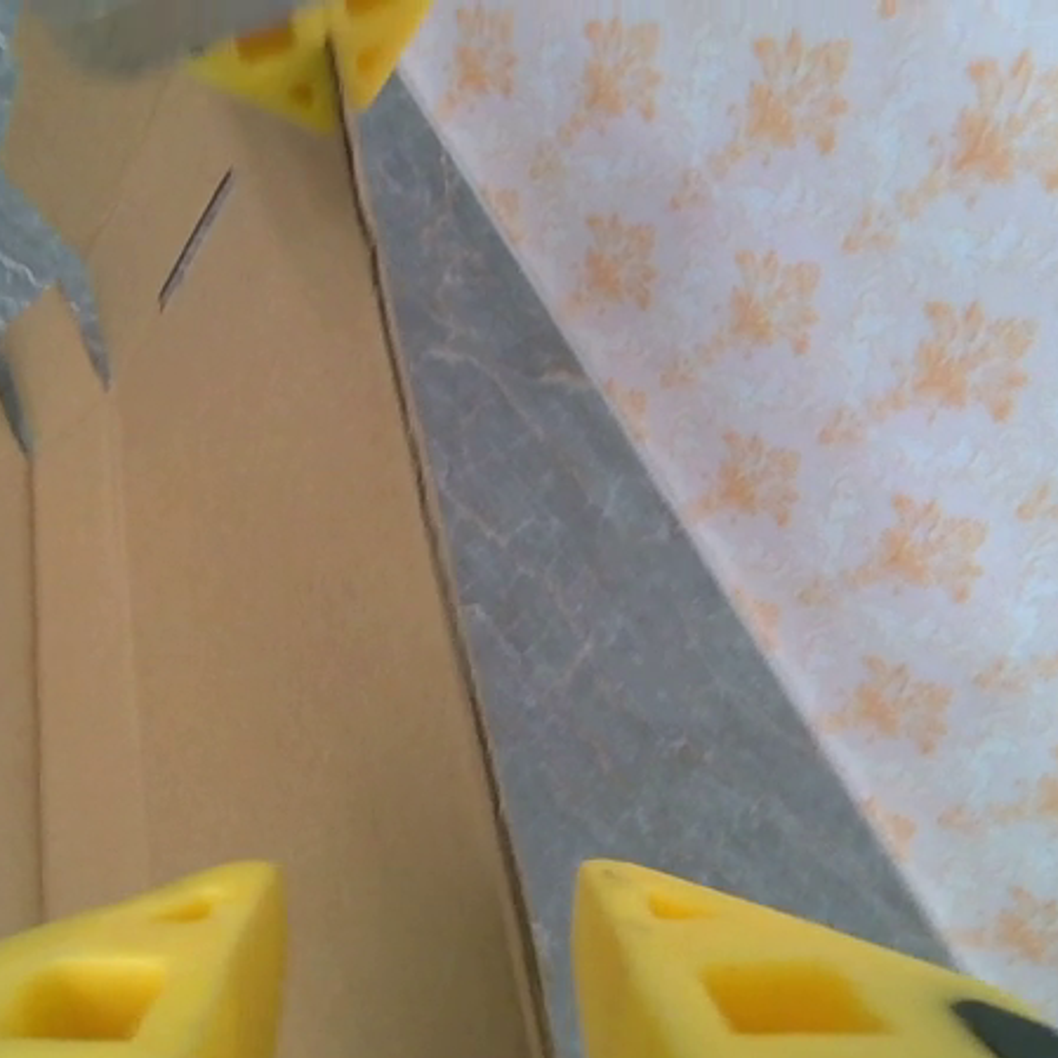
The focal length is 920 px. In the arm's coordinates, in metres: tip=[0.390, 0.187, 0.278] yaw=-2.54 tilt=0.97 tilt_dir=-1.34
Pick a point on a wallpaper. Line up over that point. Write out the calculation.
Wallpaper: at (847, 246)
Going straight down, the gripper lands at: (69, 952)
Offset right in the picture ≈ 0.274 m
Offset up in the picture ≈ 0.298 m
Picture right, in the arm's axes = (cos(yaw), sin(yaw)) = (cos(-2.54), sin(-2.54)) = (-0.824, -0.566)
Picture up, in the arm's axes = (-sin(yaw), cos(yaw)) = (0.566, -0.824)
Move = offset right × picture right + offset up × picture up = 0.274 × (-0.824, -0.566) + 0.298 × (0.566, -0.824) = (-0.057, -0.401) m
New position = tip + move = (0.390, 0.187) + (-0.057, -0.401) = (0.333, -0.214) m
Length of the move = √((-0.057)² + (-0.401)²) = 0.405 m
Lined up to begin with (within 0.02 m)? 0.405 ≥ 0.02, so no
